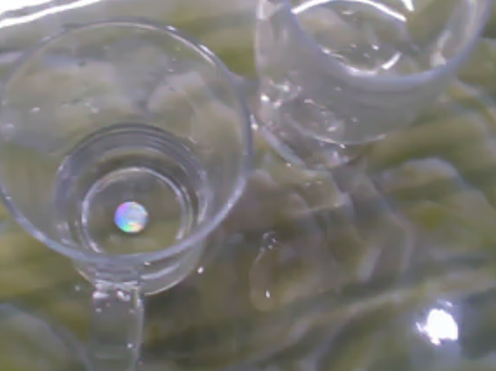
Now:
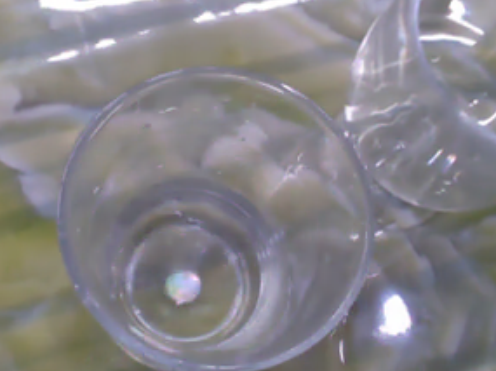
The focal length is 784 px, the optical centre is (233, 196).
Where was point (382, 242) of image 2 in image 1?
[308, 180]
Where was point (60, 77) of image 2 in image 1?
[27, 28]
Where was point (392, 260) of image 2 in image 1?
[316, 195]
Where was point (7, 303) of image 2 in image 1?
out of view
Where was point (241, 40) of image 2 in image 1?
out of view
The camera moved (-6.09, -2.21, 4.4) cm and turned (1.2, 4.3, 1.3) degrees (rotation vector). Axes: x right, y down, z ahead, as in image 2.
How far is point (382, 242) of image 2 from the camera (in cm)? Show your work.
In image 1: (308, 180)
Lens distortion: small
Corrected for the turn = (308, 180) rotated by (-1.2, -4.3, -1.3) degrees = (249, 195)
Disparity in x = 249 − 382 = -133 px
Pixels from centre = 249 − 233 = 16 px
Depth = (focal length × move right − pixels from centre × move ahead) ÷ disparity = (784 × (-6.09) − 16 × 4.4) ÷ (-133) = (-4774.56 − 70.4) ÷ (-133) = -4844.96 ÷ (-133) = 36.4 cm
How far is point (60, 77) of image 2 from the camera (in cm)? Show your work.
In image 1: (27, 28)
Lens distortion: small
Corrected for the turn = (27, 28) rotated by (-1.2, -4.3, -1.3) degrees = (-40, 47)
Disparity in x = -40 − 60 = -100 px
Pixels from centre = -40 − 233 = -273 px
Depth = (focal length × move right − pixels from centre × move ahead) ÷ disparity = (784 × (-6.09) − (-273) × 4.4) ÷ (-100) = (-4774.56 − (-1201.2)) ÷ (-100) = -3573.36 ÷ (-100) = 35.7 cm
